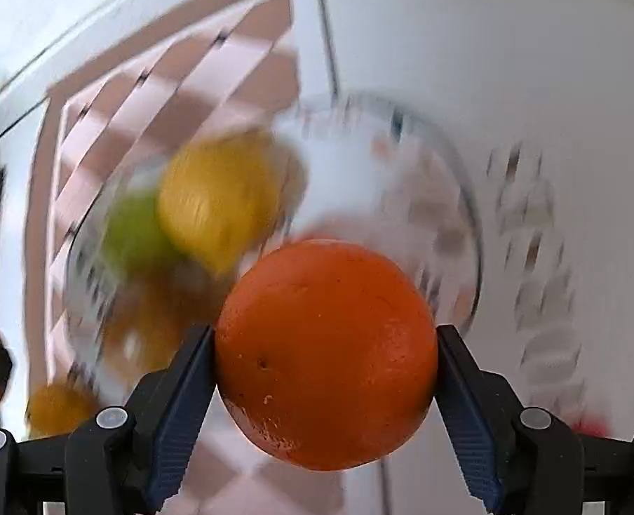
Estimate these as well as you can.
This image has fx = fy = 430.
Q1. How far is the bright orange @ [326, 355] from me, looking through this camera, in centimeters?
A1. It's roughly 9.1 centimeters from the lens.

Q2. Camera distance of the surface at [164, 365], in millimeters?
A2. I'd estimate 191 millimeters.

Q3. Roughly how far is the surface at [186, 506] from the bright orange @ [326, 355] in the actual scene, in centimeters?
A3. Around 22.8 centimeters.

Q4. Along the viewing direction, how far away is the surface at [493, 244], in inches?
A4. Roughly 7.7 inches from the viewpoint.

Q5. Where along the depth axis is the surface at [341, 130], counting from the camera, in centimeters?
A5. Looks like 21.4 centimeters.

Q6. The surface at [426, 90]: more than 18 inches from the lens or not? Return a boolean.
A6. false

